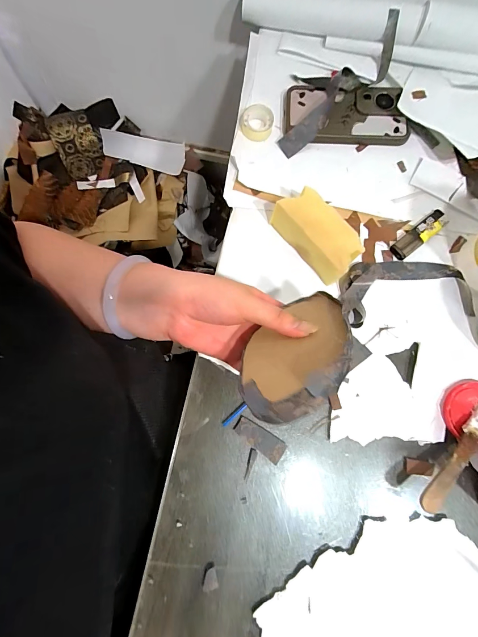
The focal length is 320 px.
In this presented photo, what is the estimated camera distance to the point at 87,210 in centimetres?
76.5

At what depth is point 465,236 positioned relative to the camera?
39.8 cm

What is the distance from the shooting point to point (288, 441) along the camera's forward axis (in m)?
0.35

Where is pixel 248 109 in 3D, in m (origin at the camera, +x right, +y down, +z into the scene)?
(0.012, -0.273, 0.414)

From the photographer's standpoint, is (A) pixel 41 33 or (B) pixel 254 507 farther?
(A) pixel 41 33

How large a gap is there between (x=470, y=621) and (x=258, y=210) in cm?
50.2

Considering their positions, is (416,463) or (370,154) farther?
(370,154)

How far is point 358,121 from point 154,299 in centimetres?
35.6

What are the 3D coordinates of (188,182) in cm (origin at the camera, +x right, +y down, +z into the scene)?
(-12.1, -32.8, 76.3)

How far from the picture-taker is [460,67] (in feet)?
1.37

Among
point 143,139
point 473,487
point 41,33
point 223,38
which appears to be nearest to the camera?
point 473,487

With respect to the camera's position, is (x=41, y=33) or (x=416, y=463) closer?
(x=416, y=463)

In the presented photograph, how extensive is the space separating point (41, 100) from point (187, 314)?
0.77m

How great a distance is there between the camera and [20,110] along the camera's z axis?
28.25 inches

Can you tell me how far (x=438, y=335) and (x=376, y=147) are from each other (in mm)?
255

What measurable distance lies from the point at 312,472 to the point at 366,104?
46.3 cm

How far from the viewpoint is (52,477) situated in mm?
198

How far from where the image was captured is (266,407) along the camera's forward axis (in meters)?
0.24

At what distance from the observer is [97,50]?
0.57m

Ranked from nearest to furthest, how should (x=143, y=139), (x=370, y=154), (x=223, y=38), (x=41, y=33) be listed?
1. (x=370, y=154)
2. (x=223, y=38)
3. (x=41, y=33)
4. (x=143, y=139)

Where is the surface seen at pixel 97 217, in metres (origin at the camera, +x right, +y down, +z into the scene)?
(-0.340, -0.244, 0.763)

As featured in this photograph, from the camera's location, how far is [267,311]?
27.5 cm

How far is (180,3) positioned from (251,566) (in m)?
0.70
